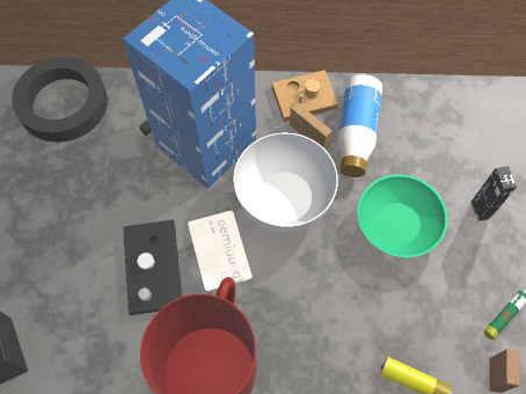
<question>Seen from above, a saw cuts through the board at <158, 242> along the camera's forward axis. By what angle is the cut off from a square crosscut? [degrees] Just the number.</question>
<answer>81</answer>
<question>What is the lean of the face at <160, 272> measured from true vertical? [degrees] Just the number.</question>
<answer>90</answer>
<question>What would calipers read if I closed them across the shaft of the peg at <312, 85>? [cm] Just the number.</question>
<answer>2</answer>
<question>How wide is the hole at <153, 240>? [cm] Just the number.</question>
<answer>1</answer>
